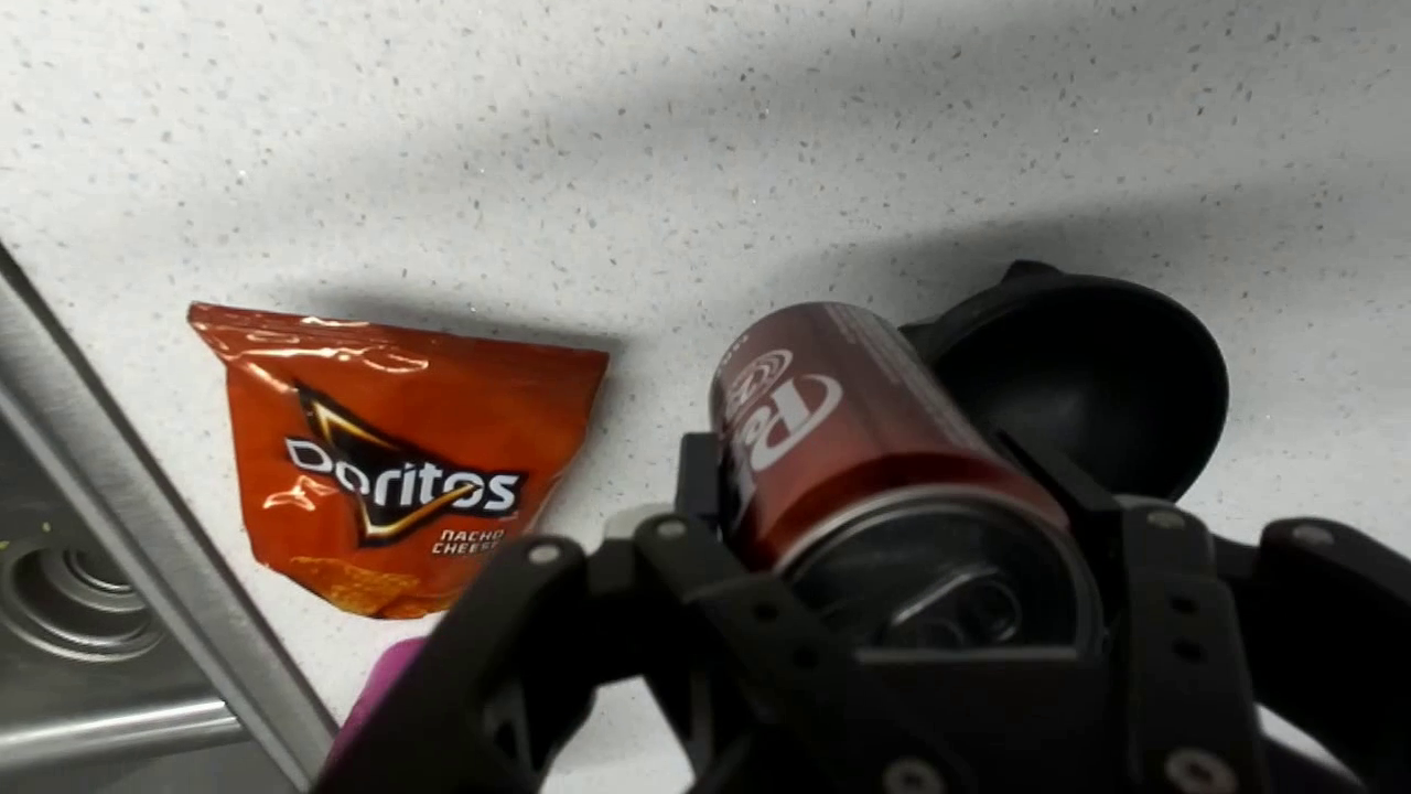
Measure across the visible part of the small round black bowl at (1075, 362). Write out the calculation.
Physical span ≈ 10.1 cm
Opposite edges: (956, 306), (1219, 432)
Span in the image = √((1219 - 956)² + (432 - 306)²) = 292 px
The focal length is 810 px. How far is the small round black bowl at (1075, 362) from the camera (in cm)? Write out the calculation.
Depth = focal length · physical span / span in the image = 810 · 10.1 / 292 = 28.0 cm
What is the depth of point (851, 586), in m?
0.116
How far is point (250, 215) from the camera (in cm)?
28.8
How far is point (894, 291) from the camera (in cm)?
30.9
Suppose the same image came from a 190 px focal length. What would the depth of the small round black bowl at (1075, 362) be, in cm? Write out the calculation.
Depth = focal length · physical span / span in the image = 190 · 10.1 / 292 = 6.6 cm
